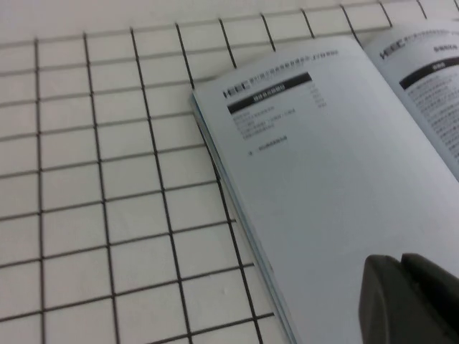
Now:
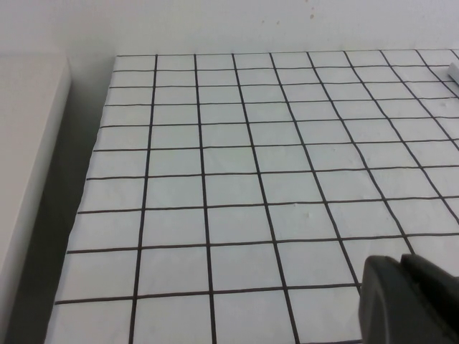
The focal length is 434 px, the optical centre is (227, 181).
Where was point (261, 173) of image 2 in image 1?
[173, 233]
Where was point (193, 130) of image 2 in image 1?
[92, 174]
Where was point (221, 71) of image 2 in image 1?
[119, 63]
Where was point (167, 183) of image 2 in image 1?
[68, 265]
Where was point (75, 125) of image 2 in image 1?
out of view
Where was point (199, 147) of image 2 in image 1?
[101, 202]
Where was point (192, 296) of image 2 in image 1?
out of view
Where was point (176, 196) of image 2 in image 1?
[79, 285]
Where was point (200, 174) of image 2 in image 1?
[104, 245]
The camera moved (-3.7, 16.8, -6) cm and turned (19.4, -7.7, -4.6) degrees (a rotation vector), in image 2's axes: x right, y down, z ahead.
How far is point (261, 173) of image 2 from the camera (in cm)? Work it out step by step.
Same point in image 1: (173, 233)
Lens distortion: small
With the camera's turn undone = (173, 233) rotated by (-19.4, 7.7, 4.6) degrees = (219, 391)
Parallax in y = 391 − 173 = 218 px
Pixels from centre = 391 − 181 = 210 px
Depth = (focal length × move down − pixels from centre × move ahead) ÷ parallax = (434 × 16.8 − 210 × (-6)) ÷ 218 = (7291.2 − (-1260)) ÷ 218 = 8551.2 ÷ 218 = 39.2 cm
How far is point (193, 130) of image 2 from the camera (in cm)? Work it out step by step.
Same point in image 1: (92, 174)
Lens distortion: small
With the camera's turn undone = (92, 174) rotated by (-19.4, 7.7, 4.6) degrees = (144, 315)
Parallax in y = 315 − 130 = 185 px
Pixels from centre = 315 − 181 = 134 px
Depth = (focal length × move down − pixels from centre × move ahead) ÷ parallax = (434 × 16.8 − 134 × (-6)) ÷ 185 = (7291.2 − (-804)) ÷ 185 = 8095.2 ÷ 185 = 43.8 cm
